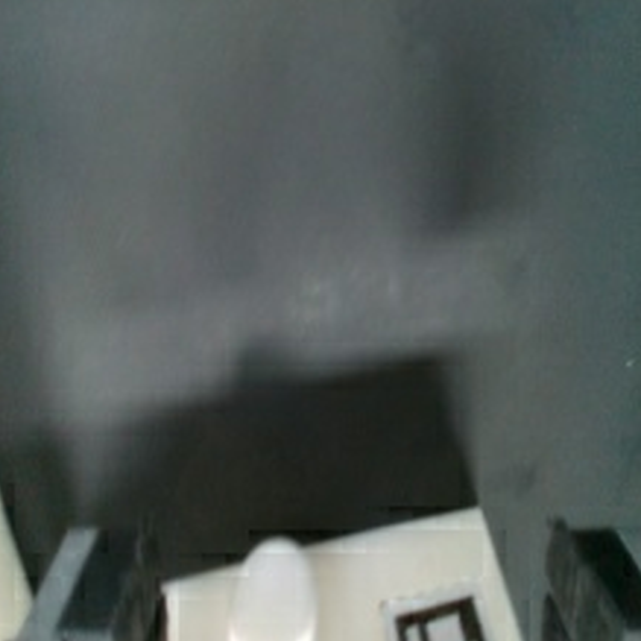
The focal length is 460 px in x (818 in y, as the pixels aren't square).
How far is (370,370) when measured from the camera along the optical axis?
108 millimetres

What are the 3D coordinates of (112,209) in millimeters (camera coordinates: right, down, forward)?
(-40, -12, 89)

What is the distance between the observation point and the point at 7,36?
3.06 inches

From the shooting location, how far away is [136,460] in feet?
0.357

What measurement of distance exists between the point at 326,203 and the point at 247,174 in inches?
0.64

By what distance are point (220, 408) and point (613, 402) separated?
0.330ft

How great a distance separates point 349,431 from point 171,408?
0.138 feet

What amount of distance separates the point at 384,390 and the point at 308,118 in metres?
0.042

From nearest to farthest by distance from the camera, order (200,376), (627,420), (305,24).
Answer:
(305,24) → (200,376) → (627,420)

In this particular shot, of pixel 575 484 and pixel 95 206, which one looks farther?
pixel 575 484

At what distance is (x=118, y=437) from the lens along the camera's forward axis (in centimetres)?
10.6

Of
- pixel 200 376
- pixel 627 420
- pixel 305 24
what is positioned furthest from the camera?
pixel 627 420

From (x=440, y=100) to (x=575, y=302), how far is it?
0.047 metres

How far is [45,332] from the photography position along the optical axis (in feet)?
0.314

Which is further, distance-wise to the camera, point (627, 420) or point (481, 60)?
point (627, 420)

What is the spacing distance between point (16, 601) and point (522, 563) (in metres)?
0.135

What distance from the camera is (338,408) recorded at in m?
0.111

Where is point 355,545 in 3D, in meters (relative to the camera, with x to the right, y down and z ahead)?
(0.009, 0.034, 0.125)

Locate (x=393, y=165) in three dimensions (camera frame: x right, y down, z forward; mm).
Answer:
(15, -18, 93)

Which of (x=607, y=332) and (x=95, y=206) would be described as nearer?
(x=95, y=206)

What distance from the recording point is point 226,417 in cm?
10.8

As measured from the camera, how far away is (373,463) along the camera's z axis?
118 millimetres

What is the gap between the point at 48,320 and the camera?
0.312ft
